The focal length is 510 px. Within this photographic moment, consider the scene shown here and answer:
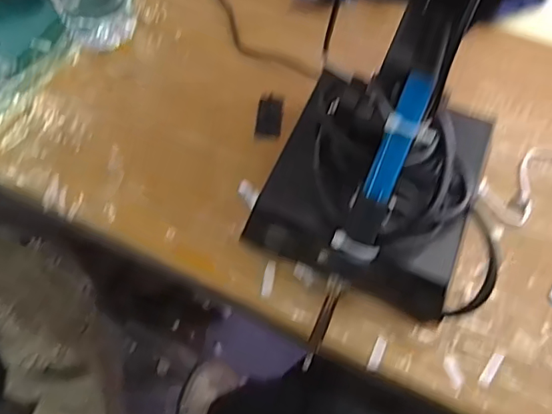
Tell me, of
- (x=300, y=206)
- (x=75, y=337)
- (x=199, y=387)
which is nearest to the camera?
(x=300, y=206)

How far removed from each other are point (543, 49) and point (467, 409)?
11.85 inches

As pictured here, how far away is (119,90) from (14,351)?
0.277 meters

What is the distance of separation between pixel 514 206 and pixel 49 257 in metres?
0.469

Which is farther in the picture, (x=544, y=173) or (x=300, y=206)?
(x=544, y=173)

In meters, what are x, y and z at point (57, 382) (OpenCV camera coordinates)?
(-0.204, 0.162, 0.503)

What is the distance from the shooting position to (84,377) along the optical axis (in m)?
0.516

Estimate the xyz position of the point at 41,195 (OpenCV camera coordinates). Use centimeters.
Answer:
(-17.5, -1.0, 38.4)

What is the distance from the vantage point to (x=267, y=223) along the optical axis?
1.079ft

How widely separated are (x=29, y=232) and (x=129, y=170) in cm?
25.1

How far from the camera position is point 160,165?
0.390 meters

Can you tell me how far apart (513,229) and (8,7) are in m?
0.471

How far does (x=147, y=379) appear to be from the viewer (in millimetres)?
1079

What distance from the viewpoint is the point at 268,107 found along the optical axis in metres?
0.407

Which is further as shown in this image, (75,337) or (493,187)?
(75,337)

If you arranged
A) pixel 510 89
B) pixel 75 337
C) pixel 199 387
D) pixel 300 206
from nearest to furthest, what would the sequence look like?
1. pixel 300 206
2. pixel 510 89
3. pixel 75 337
4. pixel 199 387

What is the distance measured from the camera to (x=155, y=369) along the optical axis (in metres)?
1.075

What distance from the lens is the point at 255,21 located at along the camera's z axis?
1.491 ft

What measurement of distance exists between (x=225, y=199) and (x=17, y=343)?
0.286 m

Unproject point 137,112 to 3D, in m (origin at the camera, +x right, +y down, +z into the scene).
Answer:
(-0.113, -0.078, 0.413)

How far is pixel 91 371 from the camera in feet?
1.708

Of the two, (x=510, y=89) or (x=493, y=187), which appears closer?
(x=493, y=187)

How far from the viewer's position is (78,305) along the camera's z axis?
0.562 meters
